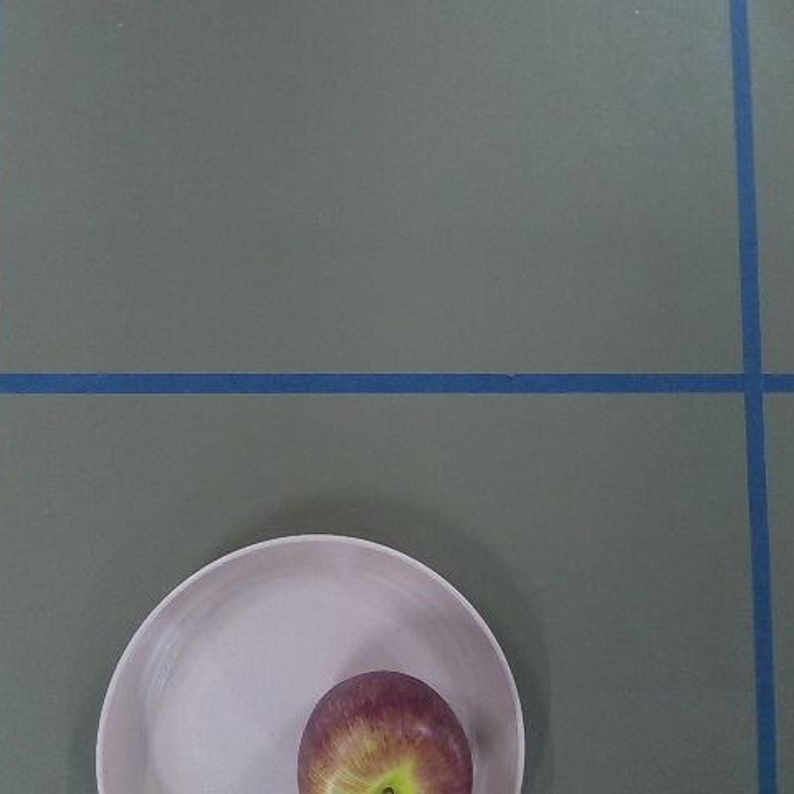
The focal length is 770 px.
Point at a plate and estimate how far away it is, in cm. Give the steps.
Location: (219, 679)
Edges: (118, 664), (507, 664)
Apparent size = 507 - 118 = 389 px
Real size ~ 18.3 cm
Depth = focal length * real size / apparent size = 770 * 18.3 / 389 = 36.2 cm
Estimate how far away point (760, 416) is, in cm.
41.1
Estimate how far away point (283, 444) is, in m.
0.393
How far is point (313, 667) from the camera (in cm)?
38.2
